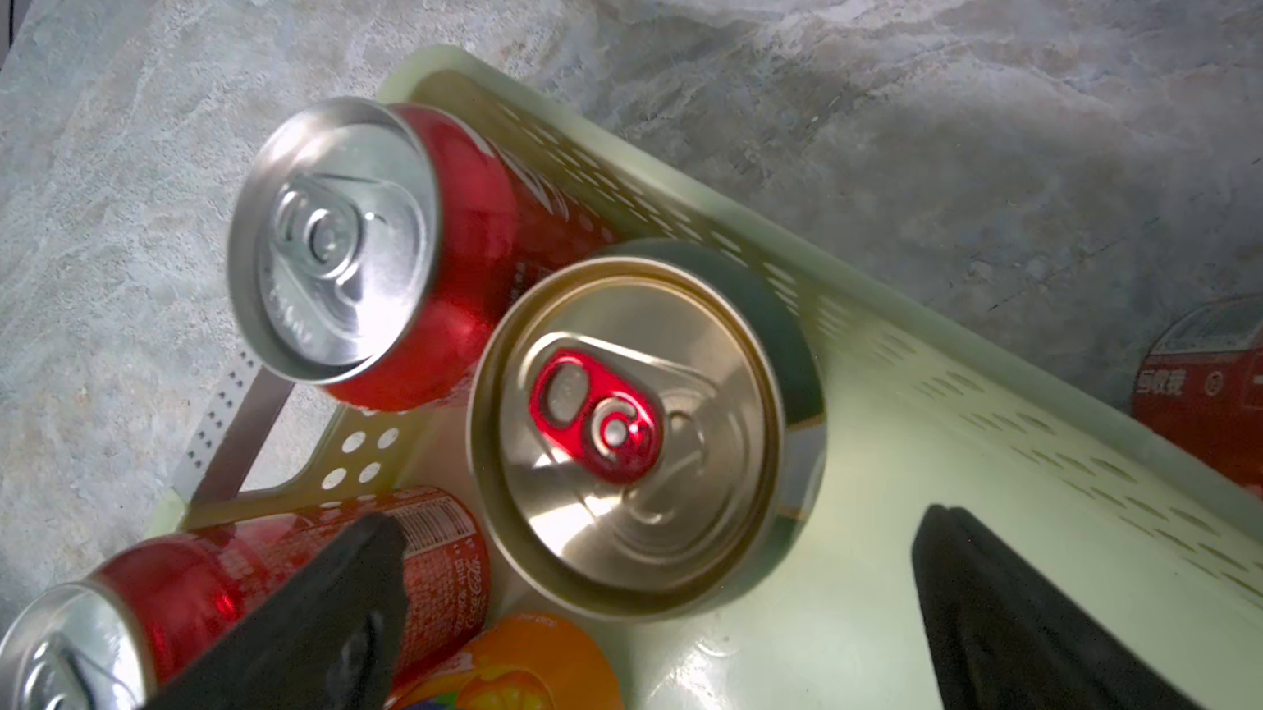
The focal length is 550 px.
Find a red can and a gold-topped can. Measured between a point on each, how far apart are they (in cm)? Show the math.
Red can: at (396, 229), depth: about 11.5 cm
Gold-topped can: at (648, 410), depth: about 10.6 cm
Gap across the image: about 6.2 cm
Depth gap = 11.5 - 10.6 = 0.9 cm
Straight-line distance = sqrt(gap across the image^2 + depth gap^2) = sqrt(6.2^2 + 0.9^2) = 6.3 cm
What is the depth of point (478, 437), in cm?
11.1
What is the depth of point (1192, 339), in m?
0.146
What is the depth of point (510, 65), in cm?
24.4
